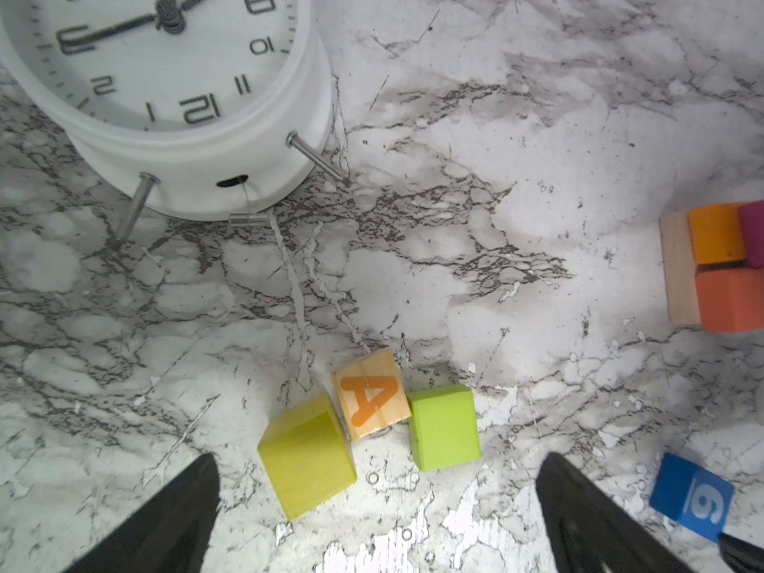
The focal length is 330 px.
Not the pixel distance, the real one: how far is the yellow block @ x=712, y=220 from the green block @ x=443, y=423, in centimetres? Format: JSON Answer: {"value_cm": 17.3}
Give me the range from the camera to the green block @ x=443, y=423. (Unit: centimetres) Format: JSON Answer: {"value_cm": 15.3}
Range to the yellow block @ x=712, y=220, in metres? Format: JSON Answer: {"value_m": 0.173}
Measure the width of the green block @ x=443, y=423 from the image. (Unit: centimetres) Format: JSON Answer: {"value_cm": 3.2}
